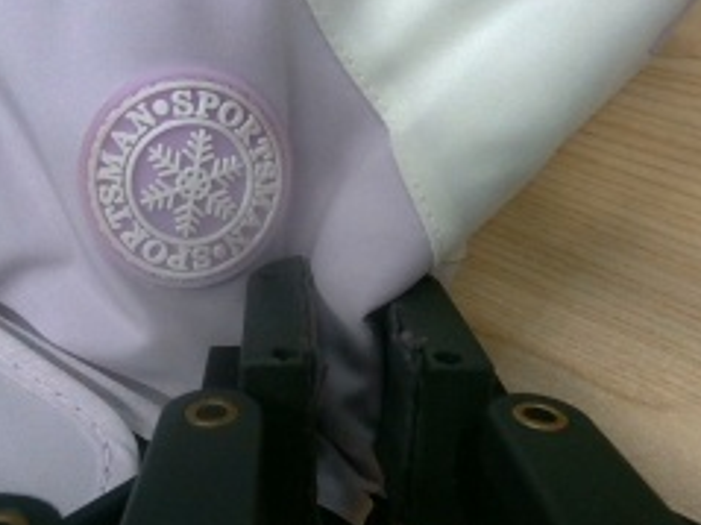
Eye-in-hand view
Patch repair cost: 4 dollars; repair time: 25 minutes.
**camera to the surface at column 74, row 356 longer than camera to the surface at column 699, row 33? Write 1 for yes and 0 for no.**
0

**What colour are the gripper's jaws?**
The gripper's jaws are black.

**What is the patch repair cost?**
The patch repair costs 4 dollars.

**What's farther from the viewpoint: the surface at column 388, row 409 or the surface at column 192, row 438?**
the surface at column 388, row 409

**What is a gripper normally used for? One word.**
Grasping

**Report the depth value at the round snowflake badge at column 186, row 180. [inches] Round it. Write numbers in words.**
three inches

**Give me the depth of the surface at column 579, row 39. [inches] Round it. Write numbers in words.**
four inches

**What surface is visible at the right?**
A light wood-grain surface

